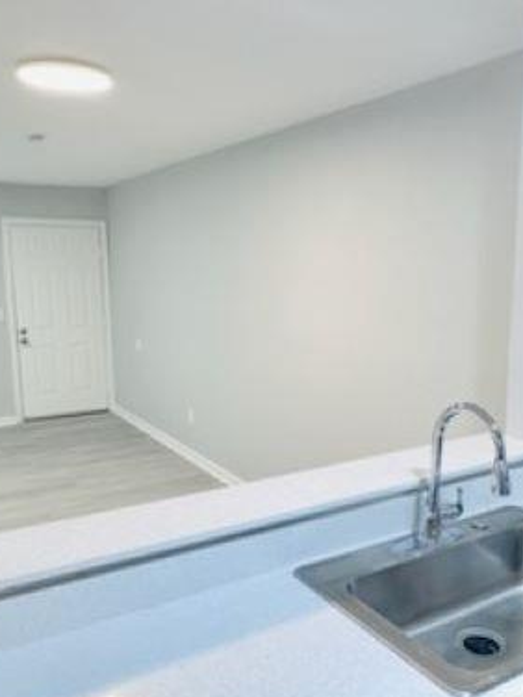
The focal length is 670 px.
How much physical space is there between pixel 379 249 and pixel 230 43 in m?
1.25

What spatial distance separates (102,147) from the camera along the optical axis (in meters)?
4.39

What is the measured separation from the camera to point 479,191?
2.68 m

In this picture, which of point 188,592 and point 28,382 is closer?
point 188,592

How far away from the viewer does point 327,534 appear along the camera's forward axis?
162 cm

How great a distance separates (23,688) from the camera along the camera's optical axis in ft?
3.78

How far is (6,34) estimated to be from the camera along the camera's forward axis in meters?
2.29

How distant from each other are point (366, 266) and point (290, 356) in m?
0.90

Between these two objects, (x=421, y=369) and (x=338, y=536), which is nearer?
(x=338, y=536)

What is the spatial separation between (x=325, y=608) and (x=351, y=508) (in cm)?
30

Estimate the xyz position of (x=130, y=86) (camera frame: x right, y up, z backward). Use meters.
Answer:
(-0.56, 1.11, -2.92)

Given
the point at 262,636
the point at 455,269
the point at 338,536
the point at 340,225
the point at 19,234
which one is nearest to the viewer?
the point at 262,636

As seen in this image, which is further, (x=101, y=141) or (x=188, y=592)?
(x=101, y=141)

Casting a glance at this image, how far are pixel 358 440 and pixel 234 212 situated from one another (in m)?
1.80

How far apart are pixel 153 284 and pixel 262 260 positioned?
6.22 feet

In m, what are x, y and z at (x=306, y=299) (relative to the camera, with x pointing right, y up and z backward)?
(0.26, 0.27, -3.81)

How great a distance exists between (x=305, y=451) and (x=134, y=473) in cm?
173

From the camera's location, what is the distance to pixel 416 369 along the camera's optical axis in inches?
121

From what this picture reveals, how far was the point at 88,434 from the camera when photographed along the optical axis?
6.19m

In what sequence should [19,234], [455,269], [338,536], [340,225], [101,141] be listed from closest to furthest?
1. [338,536]
2. [455,269]
3. [340,225]
4. [101,141]
5. [19,234]

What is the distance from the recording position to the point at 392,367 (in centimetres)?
323

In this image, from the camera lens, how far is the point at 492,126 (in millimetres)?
2600

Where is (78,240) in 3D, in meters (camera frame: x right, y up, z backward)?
(-1.79, 1.05, -6.66)
